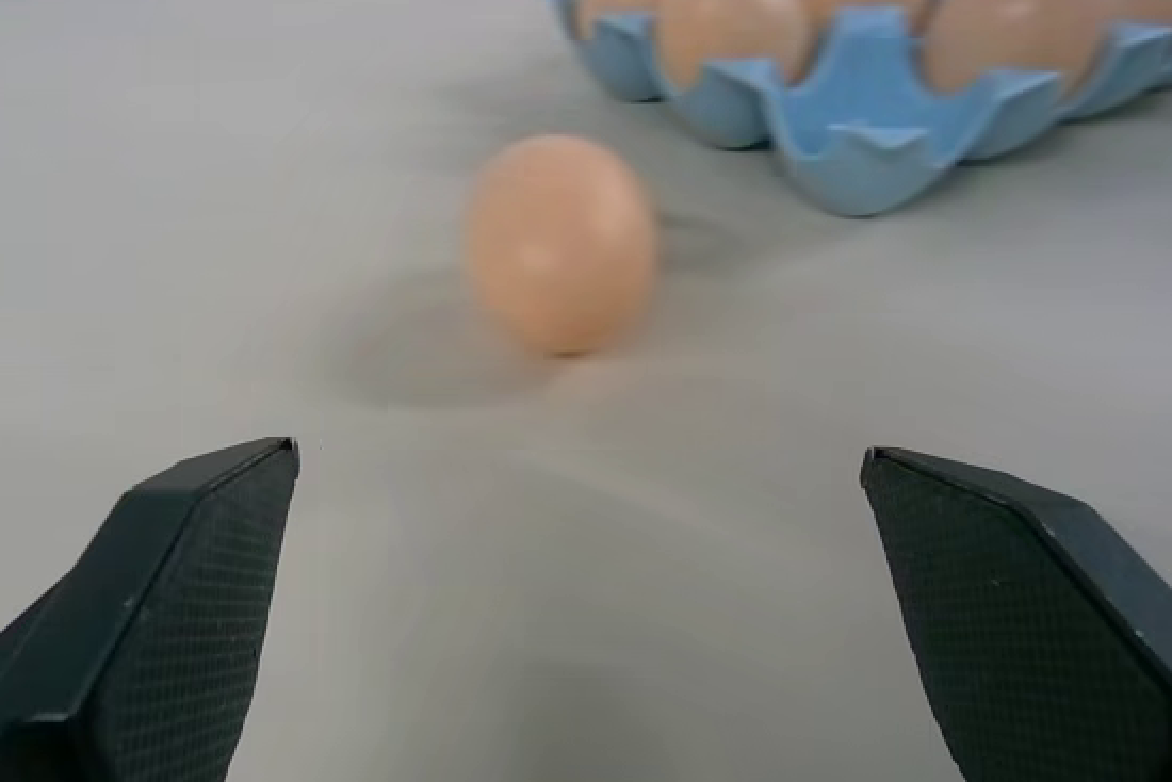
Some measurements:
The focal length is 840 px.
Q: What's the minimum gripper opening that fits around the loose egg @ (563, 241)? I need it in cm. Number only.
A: 3.9
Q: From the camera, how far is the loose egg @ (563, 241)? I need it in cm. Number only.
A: 15.9
